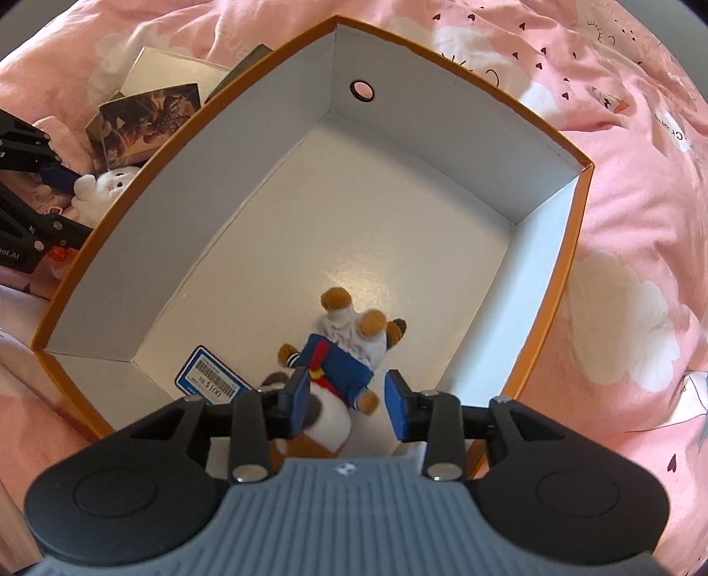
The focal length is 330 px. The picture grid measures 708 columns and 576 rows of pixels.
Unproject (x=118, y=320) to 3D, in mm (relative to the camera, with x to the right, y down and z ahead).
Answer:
(-159, 16, 190)

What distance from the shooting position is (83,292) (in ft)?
0.49

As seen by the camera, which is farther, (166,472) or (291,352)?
(291,352)

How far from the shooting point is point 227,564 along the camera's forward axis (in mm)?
32

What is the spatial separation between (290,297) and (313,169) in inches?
4.40

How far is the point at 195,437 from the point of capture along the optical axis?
0.07 meters

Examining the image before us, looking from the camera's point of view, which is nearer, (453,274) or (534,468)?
(534,468)

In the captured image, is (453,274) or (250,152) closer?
(250,152)

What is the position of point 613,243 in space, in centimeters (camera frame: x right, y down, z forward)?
(23.1, -4.7, 21.7)

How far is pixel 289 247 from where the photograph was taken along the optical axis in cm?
25.5

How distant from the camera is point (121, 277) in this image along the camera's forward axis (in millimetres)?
176

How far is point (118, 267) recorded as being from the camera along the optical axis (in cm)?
16.9

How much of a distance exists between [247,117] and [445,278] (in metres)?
0.19

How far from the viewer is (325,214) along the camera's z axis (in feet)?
0.86

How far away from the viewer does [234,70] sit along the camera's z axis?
21.8cm

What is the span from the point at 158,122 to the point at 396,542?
0.29 m

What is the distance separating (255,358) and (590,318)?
0.845 ft
